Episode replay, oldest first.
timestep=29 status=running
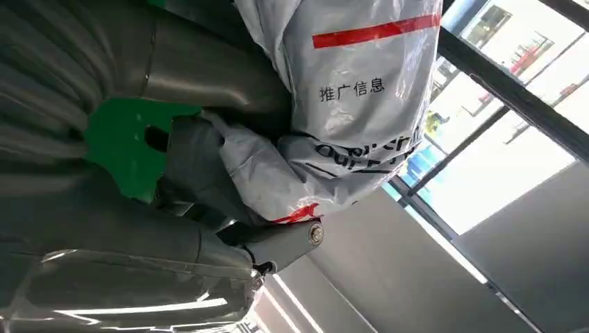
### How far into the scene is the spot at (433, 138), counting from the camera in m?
2.70

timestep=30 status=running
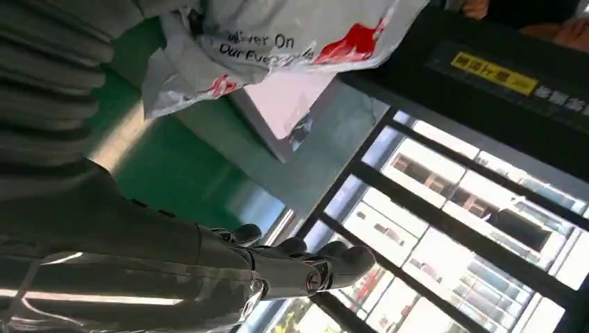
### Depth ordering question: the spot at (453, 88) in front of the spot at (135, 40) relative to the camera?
No.

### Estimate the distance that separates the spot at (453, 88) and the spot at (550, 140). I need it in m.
0.11

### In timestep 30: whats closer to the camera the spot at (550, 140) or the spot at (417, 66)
spot at (550, 140)

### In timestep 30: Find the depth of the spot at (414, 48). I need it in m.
0.37

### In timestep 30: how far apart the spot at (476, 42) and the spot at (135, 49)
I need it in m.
0.37

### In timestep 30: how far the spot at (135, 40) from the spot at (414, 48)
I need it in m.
0.31

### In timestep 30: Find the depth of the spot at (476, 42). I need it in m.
0.36

